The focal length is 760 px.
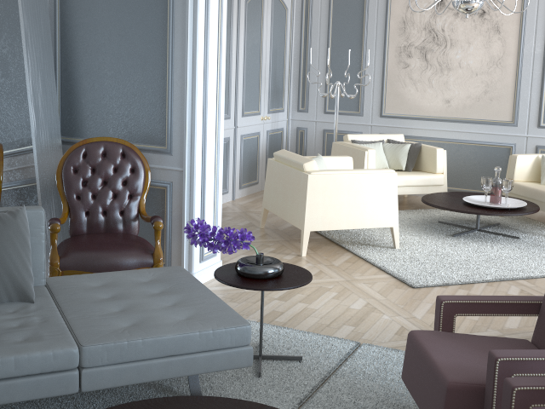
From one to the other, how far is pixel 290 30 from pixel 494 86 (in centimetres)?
208

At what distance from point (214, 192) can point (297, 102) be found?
3557 millimetres

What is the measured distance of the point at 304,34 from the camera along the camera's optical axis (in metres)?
7.58

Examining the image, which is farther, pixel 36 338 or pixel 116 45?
pixel 116 45

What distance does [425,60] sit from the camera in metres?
7.11

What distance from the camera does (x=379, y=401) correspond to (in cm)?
292

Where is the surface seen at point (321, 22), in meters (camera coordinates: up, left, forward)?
(1.82, -0.49, 7.48)

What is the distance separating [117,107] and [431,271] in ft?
7.06

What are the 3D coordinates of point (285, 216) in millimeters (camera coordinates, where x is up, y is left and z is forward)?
(-79, -92, 5288)

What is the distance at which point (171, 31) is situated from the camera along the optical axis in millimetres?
4042

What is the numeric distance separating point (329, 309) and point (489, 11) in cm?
400

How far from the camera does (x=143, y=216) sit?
408 cm

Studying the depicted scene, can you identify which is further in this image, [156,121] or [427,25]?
[427,25]

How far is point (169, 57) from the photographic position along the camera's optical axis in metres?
4.06

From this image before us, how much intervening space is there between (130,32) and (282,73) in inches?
137

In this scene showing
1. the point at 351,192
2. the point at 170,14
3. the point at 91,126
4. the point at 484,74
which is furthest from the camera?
the point at 484,74

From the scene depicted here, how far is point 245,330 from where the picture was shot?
2656 mm

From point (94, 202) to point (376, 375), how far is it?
5.87 feet

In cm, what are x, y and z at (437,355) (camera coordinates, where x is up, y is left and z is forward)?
(-48, -53, 246)

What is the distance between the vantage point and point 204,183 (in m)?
4.22

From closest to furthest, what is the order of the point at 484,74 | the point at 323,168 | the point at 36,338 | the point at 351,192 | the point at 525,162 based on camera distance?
the point at 36,338, the point at 351,192, the point at 323,168, the point at 525,162, the point at 484,74

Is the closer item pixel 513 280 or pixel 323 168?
pixel 513 280

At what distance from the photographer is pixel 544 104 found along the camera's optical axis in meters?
6.73
